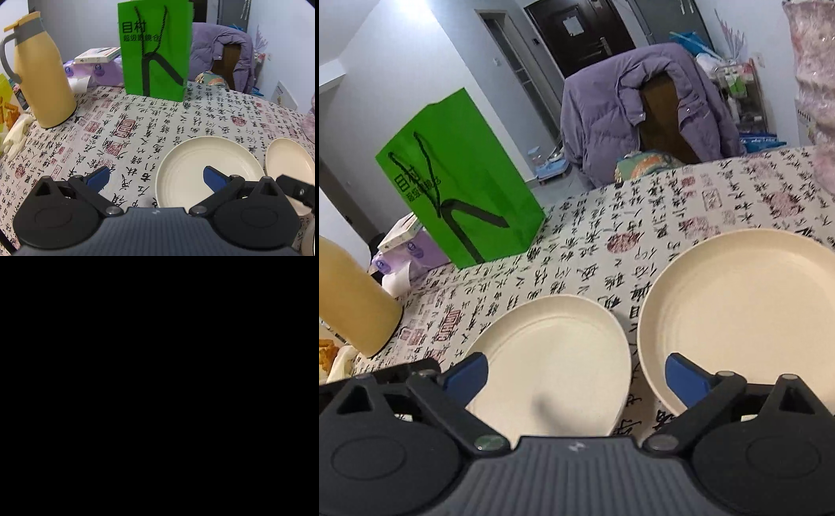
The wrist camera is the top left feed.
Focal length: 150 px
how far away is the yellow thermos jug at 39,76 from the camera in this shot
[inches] Roughly 9.6 inches from the viewpoint.
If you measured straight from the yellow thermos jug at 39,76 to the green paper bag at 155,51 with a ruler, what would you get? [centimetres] I get 29.0 centimetres.
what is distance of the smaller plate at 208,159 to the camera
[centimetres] 27.2 centimetres or so.
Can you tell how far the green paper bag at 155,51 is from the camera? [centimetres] 32.0 centimetres from the camera.
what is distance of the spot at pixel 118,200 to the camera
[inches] Roughly 8.7 inches.
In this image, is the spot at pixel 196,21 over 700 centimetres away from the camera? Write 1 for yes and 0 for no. 0
